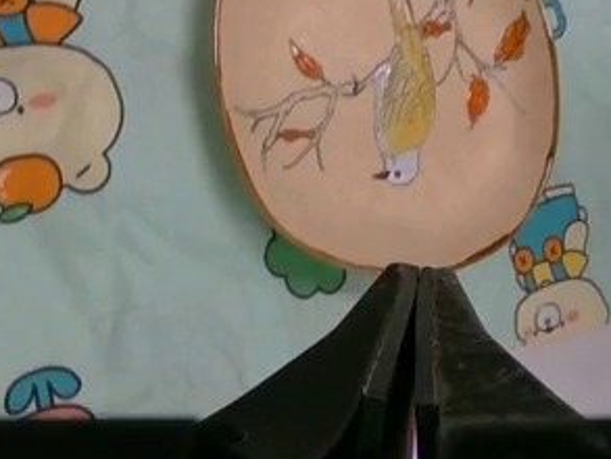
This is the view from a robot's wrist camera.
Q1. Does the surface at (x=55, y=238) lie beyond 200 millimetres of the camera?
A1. Yes.

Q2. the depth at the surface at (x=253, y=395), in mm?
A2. 89

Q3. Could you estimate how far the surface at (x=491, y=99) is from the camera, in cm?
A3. 42.8

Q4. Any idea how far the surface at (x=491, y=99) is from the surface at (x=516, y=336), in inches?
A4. 5.2

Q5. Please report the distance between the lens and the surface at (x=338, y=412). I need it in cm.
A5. 8.3

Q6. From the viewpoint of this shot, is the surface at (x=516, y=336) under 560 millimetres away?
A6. Yes.

